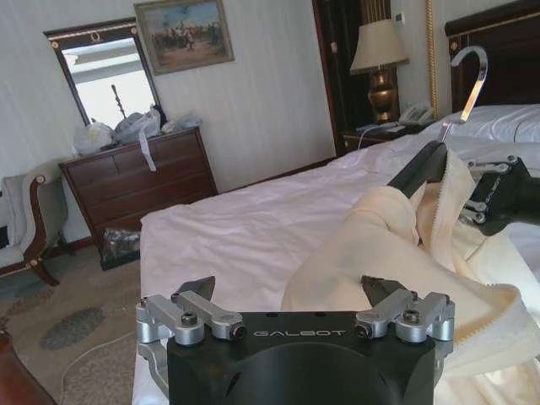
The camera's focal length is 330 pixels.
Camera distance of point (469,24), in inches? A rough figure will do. 77in
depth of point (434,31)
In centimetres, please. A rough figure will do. 227cm
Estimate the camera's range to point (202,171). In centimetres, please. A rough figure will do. 310cm
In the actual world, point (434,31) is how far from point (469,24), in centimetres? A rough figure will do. 34cm
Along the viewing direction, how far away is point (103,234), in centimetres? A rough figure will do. 291cm
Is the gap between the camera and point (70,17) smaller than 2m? no
